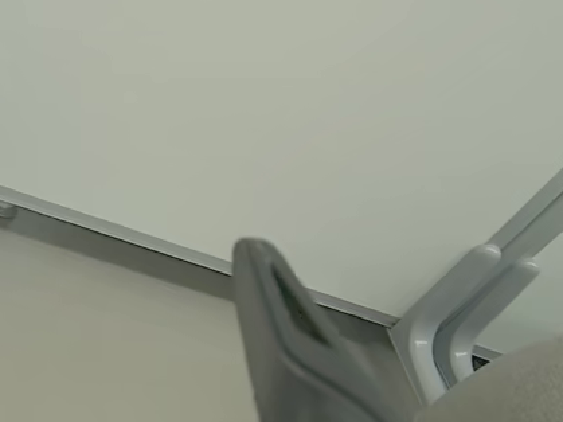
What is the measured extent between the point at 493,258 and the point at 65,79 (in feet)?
2.014

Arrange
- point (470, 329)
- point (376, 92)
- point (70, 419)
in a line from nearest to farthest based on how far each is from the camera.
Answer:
1. point (70, 419)
2. point (376, 92)
3. point (470, 329)

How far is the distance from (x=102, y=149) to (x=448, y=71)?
0.392 meters

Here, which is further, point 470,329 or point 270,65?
point 470,329

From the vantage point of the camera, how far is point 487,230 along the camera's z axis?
0.969 m

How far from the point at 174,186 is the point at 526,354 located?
42.0 cm

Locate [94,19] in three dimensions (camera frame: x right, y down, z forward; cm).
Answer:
(-19.2, -20.3, 68.2)

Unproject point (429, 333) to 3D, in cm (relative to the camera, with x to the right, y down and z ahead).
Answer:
(20.4, 17.9, 102.6)

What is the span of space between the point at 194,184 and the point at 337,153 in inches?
6.84

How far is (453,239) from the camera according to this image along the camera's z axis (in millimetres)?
967

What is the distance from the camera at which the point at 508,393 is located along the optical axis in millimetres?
711

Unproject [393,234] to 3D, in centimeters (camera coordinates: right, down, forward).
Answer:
(14.0, 3.3, 94.2)

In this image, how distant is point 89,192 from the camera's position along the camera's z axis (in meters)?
0.810

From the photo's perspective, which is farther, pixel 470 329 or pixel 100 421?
pixel 470 329

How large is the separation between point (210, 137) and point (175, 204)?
10.4 cm

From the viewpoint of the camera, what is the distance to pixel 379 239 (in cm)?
94.4

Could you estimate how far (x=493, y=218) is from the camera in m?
0.956

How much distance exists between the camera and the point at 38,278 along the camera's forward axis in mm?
817

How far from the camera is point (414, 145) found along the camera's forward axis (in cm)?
86.3

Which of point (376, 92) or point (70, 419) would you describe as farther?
point (376, 92)

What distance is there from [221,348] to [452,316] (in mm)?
344

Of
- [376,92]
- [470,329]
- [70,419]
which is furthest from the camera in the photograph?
[470,329]

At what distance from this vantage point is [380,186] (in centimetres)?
89.1
